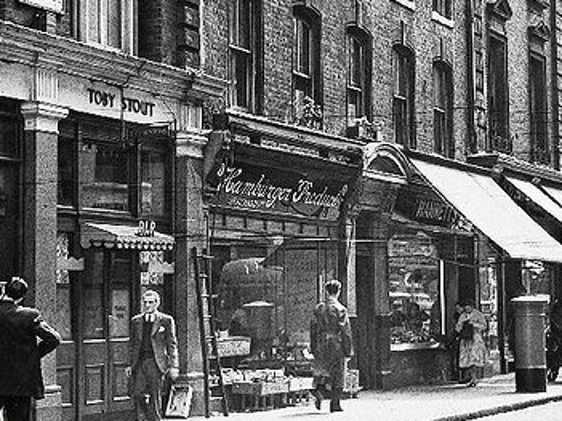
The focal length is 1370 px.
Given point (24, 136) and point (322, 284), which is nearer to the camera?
point (24, 136)

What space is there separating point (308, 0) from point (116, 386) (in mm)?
8119

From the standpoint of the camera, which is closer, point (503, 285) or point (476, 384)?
point (476, 384)

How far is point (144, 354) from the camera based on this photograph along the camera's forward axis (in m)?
16.8

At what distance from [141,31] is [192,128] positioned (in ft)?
5.07

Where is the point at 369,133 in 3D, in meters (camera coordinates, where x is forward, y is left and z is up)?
(25.02, -1.61, 1.41)

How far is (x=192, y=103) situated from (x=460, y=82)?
11015 mm

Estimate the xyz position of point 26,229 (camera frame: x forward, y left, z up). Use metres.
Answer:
(16.69, 3.06, -0.23)

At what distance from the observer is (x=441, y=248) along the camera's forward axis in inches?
1114

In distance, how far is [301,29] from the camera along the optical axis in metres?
23.6

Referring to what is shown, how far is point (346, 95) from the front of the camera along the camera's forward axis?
24760 millimetres

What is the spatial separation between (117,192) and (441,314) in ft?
36.6

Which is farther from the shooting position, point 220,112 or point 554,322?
point 554,322

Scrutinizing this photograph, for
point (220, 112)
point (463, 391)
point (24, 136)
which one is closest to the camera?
point (24, 136)

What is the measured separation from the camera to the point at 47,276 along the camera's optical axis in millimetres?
16862

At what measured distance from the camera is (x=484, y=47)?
30641 millimetres

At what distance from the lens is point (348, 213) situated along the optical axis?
2421cm

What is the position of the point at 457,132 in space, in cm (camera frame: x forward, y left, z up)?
(2898, -374, 167)

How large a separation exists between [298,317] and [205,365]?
3.87 m

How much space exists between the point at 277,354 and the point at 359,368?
365cm

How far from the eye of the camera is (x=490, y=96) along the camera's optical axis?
31235mm

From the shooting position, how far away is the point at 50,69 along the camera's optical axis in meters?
17.0

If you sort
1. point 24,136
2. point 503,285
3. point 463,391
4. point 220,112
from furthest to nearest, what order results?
point 503,285
point 463,391
point 220,112
point 24,136
